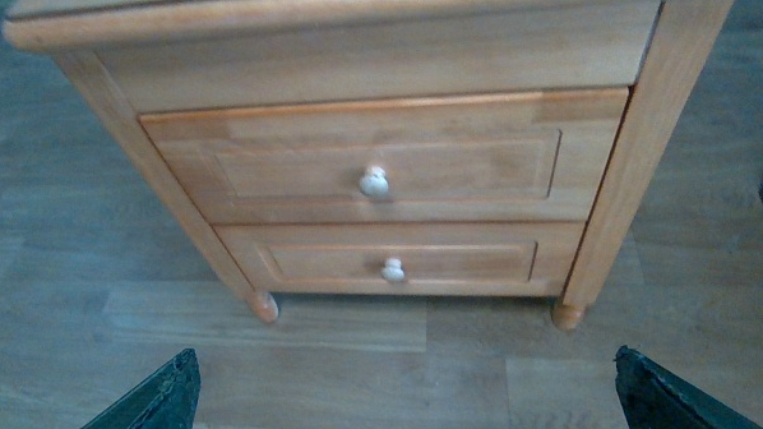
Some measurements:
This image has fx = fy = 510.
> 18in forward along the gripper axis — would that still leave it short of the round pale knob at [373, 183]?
No.
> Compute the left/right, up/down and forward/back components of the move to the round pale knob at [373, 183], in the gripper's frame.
Right by 0.2in, down by 3.6in, forward by 12.1in.
